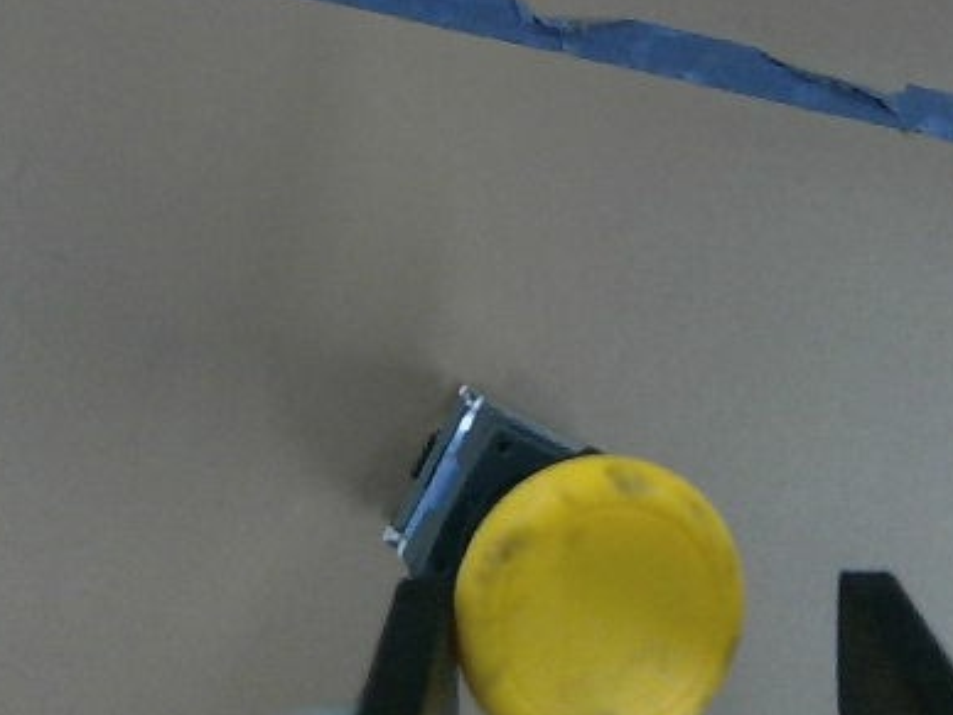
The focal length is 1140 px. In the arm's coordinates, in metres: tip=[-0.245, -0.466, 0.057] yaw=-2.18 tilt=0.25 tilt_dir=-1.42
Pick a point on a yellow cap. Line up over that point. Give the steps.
Yellow cap: at (600, 593)
Spot straight below the gripper: (646, 646)
Gap right in the image: about -0.011 m
Gap up in the image: about 0.012 m
Image right, in the arm's axes = (cos(yaw), sin(yaw)) = (cos(-2.18), sin(-2.18)) = (-0.572, -0.820)
Image up, in the arm's axes = (-sin(yaw), cos(yaw)) = (0.820, -0.572)
Move = gap right * image right + gap up * image up = -0.011 * (-0.572, -0.820) + 0.012 * (0.820, -0.572) = (0.016, 0.002) m
Target = tip + move = (-0.245, -0.466) + (0.016, 0.002) = (-0.229, -0.464) m
Distance to move = sqrt(0.016^2 + 0.002^2) = 0.016 m
Lined up before the move (within 0.02 m)? 0.016 < 0.02, so yes
